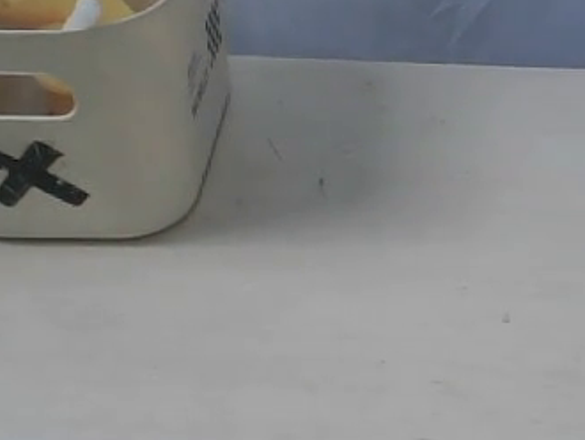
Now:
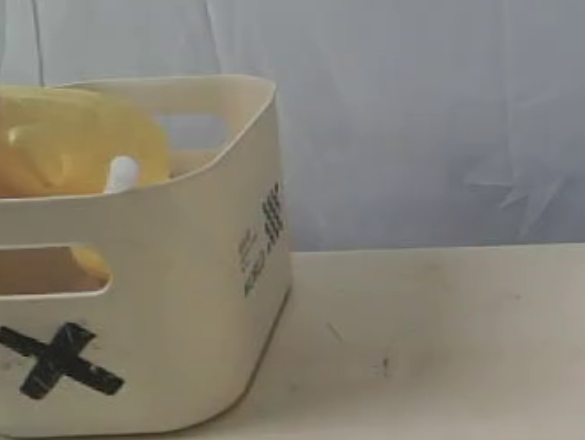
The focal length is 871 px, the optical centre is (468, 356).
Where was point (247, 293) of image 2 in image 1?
[194, 113]
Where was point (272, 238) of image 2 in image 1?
[213, 54]
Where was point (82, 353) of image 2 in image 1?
[50, 169]
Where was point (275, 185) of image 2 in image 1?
[215, 0]
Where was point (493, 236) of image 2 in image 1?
[424, 44]
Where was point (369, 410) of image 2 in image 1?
[307, 228]
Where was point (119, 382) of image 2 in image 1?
[85, 195]
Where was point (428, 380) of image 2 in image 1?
[359, 202]
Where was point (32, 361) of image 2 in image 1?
[4, 172]
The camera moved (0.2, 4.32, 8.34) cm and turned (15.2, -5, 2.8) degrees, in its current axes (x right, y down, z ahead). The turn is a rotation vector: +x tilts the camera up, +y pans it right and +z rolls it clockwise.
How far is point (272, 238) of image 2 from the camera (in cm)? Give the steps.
Same point in image 1: (213, 54)
Lens distortion: small
Without the rotation = (213, 54) rotated by (-15.2, 5, -2.8) degrees = (297, 310)
Shift in y = 310 − 238 = 72 px
Pixels from centre = 310 − 356 = -46 px
Depth = (focal length × move down − pixels from centre × move ahead) / shift = (871 × 4.32 − (-46) × 8.34) / 72 = (3762.72 − (-383.64)) / 72 = 4146.36 / 72 = 57.6 cm
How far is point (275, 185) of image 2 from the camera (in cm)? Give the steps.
Same point in image 1: (215, 0)
Lens distortion: small
Without the rotation = (215, 0) rotated by (-15.2, 5, -2.8) degrees = (299, 263)
Shift in y = 263 − 185 = 78 px
Pixels from centre = 263 − 356 = -93 px
Depth = (focal length × move down − pixels from centre × move ahead) / shift = (871 × 4.32 − (-93) × 8.34) / 78 = (3762.72 − (-775.62)) / 78 = 4538.34 / 78 = 58.2 cm
